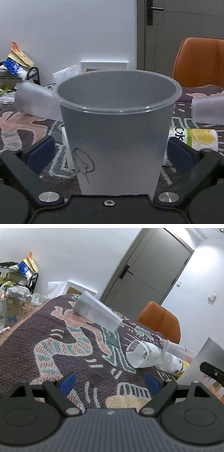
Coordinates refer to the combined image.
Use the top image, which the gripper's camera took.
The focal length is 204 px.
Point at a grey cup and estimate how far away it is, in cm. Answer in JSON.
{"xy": [117, 128], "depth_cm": 10.2}
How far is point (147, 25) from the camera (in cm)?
173.1
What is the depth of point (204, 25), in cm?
163.9
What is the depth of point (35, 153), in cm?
11.0
